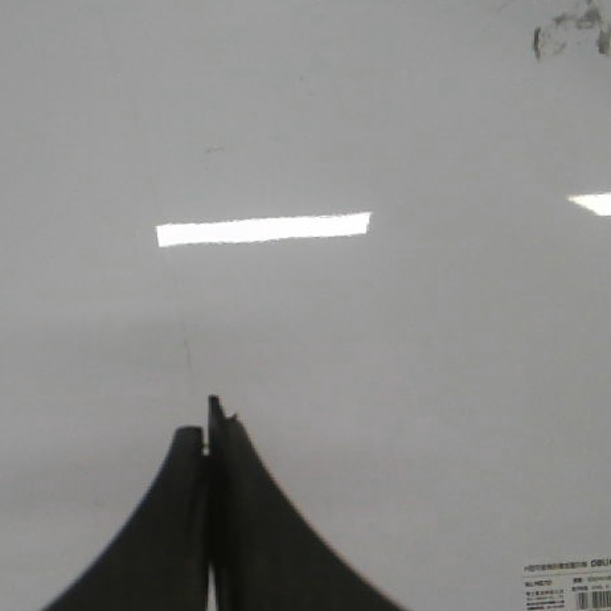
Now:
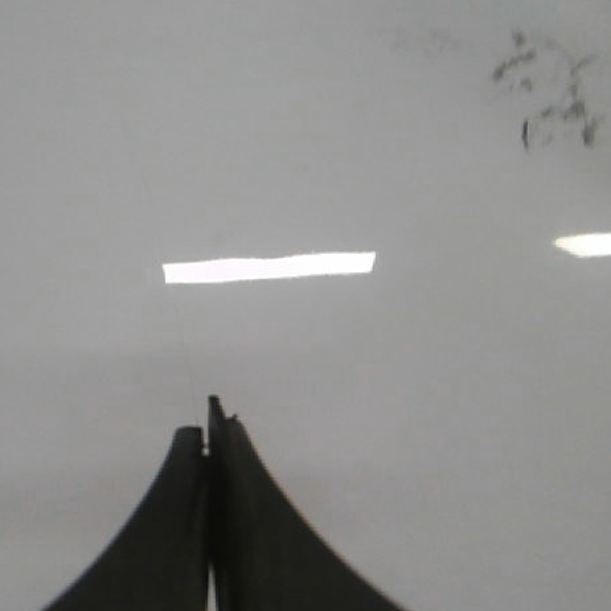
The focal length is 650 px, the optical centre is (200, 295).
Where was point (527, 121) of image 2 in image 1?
[538, 28]
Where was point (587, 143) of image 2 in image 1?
[603, 52]
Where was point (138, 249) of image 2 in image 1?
[126, 206]
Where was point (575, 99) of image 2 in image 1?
[591, 5]
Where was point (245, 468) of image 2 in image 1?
on the gripper
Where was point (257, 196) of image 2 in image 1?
[250, 139]
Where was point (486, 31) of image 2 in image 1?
out of view
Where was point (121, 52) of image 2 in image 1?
out of view
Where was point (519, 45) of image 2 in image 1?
out of view
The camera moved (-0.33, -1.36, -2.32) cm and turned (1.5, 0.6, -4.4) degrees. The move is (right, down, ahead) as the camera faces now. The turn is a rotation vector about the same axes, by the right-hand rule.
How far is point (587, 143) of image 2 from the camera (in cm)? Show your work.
In image 1: (603, 52)
Lens distortion: small
Corrected for the turn = (603, 52) rotated by (-1.5, -0.6, 4.4) degrees = (607, 103)
Shift in y = 103 − 143 = -40 px
Pixels from centre = 103 − 295 = -192 px
Depth = (focal length × move down − pixels from centre × move ahead) / shift = (650 × (-1.36) − (-192) × (-2.32)) / (-40) = (-884 − 445.44) / (-40) = -1329.44 / (-40) = 33.2 cm
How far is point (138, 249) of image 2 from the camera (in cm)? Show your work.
In image 1: (126, 206)
Lens distortion: small
Corrected for the turn = (126, 206) rotated by (-1.5, -0.6, 4.4) degrees = (126, 218)
Shift in y = 218 − 249 = -31 px
Pixels from centre = 218 − 295 = -77 px
Depth = (focal length × move down − pixels from centre × move ahead) / shift = (650 × (-1.36) − (-77) × (-2.32)) / (-31) = (-884 − 178.64) / (-31) = -1062.64 / (-31) = 34.3 cm
